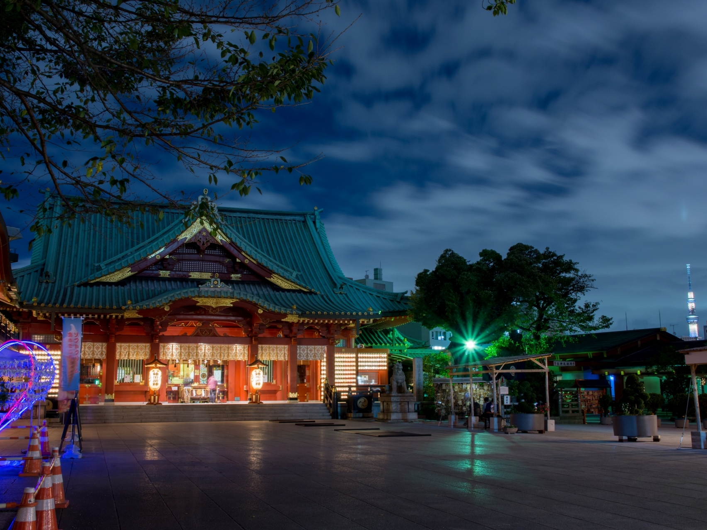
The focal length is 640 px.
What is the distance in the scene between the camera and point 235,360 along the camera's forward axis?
1272 inches

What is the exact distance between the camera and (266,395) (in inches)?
1279

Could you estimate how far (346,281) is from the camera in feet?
116

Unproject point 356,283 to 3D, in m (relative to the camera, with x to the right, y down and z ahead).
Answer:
(0.19, 1.01, 35.41)

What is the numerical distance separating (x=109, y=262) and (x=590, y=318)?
23.2m

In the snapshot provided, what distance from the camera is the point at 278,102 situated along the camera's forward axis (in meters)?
8.75

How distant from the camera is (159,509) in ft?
26.1

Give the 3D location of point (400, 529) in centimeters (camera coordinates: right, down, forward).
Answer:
(52, 289, 693)

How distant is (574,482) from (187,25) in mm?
8919

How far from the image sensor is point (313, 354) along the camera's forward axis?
108ft

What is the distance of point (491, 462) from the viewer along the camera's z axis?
12.6 m

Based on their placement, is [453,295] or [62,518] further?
[453,295]

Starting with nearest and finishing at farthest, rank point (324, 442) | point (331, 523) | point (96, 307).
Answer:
1. point (331, 523)
2. point (324, 442)
3. point (96, 307)

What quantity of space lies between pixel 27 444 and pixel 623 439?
16461 mm

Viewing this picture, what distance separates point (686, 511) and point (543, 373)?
22746 mm

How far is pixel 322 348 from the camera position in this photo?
33.1 meters

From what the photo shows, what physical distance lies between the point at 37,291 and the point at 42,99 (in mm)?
22639

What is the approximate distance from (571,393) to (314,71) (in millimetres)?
28182

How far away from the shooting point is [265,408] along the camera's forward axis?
29343 millimetres

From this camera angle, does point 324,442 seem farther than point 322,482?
Yes

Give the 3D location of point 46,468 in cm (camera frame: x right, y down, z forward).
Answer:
(-307, 203, 641)

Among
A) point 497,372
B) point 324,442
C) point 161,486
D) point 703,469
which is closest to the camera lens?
point 161,486
